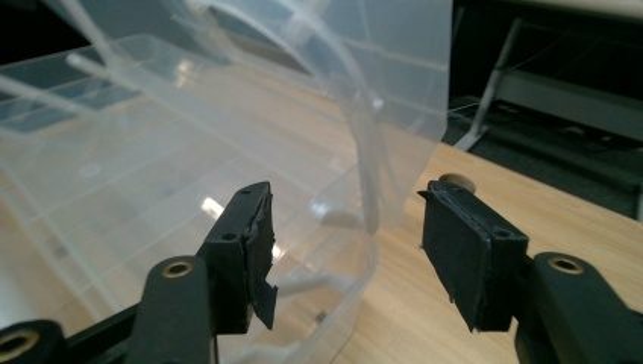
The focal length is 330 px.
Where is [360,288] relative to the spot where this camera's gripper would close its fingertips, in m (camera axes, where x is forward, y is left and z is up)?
(0.097, -0.016, -0.061)

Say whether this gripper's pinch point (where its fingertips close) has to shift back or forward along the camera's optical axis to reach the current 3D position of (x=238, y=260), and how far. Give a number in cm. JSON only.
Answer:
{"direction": "back", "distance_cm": 4.2}

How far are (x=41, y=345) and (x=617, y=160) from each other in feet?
7.148

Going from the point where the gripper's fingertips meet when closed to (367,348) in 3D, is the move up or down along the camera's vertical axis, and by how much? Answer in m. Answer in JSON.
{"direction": "down", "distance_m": 0.134}

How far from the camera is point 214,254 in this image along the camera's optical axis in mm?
70

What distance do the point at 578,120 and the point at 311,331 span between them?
5.389 feet

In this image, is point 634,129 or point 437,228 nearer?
point 437,228

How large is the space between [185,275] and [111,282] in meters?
0.317

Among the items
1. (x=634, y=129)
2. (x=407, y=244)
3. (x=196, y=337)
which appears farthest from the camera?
(x=634, y=129)

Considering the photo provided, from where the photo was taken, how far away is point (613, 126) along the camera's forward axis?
1350 mm

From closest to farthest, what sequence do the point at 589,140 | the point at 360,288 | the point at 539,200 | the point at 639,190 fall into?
1. the point at 360,288
2. the point at 539,200
3. the point at 639,190
4. the point at 589,140

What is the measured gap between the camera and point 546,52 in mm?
1567

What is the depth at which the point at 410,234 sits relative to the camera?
0.376 m

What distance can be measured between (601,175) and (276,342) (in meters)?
1.846

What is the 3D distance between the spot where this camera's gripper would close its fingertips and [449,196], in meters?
0.035

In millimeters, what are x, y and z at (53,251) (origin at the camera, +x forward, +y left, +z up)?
(341, 279, -72)

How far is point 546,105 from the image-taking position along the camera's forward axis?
1.463 m

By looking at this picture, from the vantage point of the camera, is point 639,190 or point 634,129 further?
point 639,190

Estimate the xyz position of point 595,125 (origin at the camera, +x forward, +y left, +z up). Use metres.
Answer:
(1.388, -1.165, 0.242)

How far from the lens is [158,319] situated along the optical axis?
0.179ft

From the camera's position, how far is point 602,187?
1.463 meters

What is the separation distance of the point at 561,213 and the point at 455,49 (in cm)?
181.9

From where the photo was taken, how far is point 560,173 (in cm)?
153.1

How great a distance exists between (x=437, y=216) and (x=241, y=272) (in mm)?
53

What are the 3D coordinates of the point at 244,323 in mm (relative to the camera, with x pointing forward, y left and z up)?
(75, 17, -32)

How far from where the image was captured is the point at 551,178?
1.505 meters

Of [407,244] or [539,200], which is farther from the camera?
[539,200]
